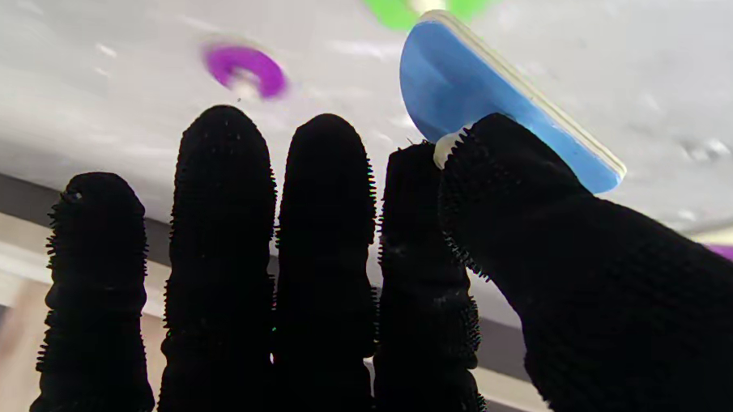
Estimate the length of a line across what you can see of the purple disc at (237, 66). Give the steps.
Physical span: about 4.1 cm
Edge pixels: (204, 56), (285, 81)
Span in the image = sqrt((285 - 204)^2 + (81 - 56)^2) = 85 px
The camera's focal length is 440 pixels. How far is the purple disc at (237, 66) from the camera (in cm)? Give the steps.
Depth = focal length * physical span / span in the image = 440 * 4.1 / 85 = 21.2 cm
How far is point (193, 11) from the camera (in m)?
0.192
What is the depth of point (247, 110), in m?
0.262
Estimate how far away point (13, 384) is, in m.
0.487
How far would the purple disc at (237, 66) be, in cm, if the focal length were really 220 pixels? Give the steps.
Depth = focal length * physical span / span in the image = 220 * 4.1 / 85 = 10.6 cm
